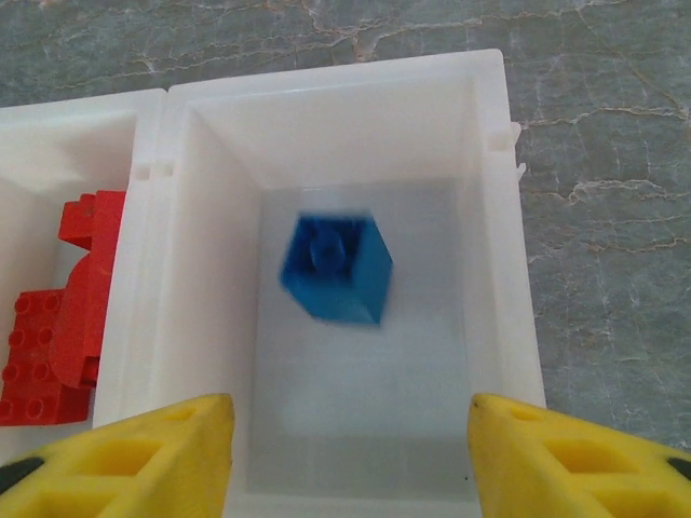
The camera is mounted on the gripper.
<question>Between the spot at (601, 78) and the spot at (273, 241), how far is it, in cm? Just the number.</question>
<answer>19</answer>
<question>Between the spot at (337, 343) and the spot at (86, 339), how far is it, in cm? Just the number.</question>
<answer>10</answer>
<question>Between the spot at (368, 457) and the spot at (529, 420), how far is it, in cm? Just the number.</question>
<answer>12</answer>
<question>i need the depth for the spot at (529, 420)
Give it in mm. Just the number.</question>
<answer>78</answer>
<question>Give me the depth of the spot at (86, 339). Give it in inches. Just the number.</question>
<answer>6</answer>
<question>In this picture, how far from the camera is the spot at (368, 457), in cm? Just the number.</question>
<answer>18</answer>
